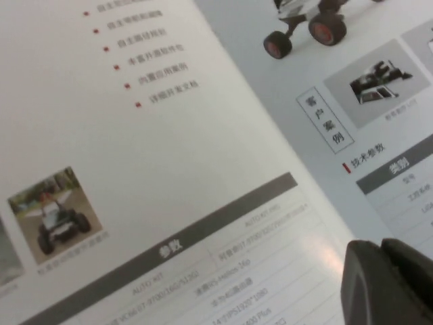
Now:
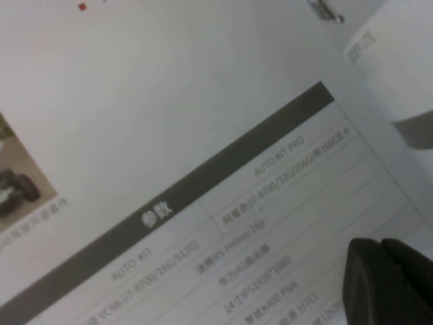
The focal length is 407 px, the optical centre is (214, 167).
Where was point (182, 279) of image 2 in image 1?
[179, 300]
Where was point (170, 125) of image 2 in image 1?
[172, 197]
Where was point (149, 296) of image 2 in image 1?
[157, 312]
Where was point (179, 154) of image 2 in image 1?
[178, 216]
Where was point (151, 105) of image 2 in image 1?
[160, 184]
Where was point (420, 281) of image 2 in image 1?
on the gripper
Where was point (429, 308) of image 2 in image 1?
on the gripper
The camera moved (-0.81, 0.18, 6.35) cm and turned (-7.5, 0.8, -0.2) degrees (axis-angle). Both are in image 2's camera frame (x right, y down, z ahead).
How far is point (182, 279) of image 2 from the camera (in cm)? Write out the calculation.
In image 1: (179, 300)
Lens distortion: small
With the camera's turn undone = (179, 300) rotated by (7.5, -0.8, 0.2) degrees = (174, 243)
Parallax in y = 243 - 279 = -36 px
Pixels from centre = 243 - 167 = 76 px
Depth = (focal length · move down - pixels from centre · move ahead) / parallax = (407 · 0.18 - 76 · 6.35) / (-36) = (73.26 - 482.6) / (-36) = -409.34 / (-36) = 11.4 cm
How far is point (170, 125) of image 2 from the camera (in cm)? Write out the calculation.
In image 1: (172, 197)
Lens distortion: small
With the camera's turn undone = (172, 197) rotated by (7.5, -0.8, 0.2) degrees = (166, 143)
Parallax in y = 143 - 125 = 18 px
Pixels from centre = 143 - 167 = -24 px
Depth = (focal length · move down - pixels from centre · move ahead) / parallax = (407 · 0.18 - (-24) · 6.35) / 18 = (73.26 - (-152.4)) / 18 = 225.66 / 18 = 12.5 cm
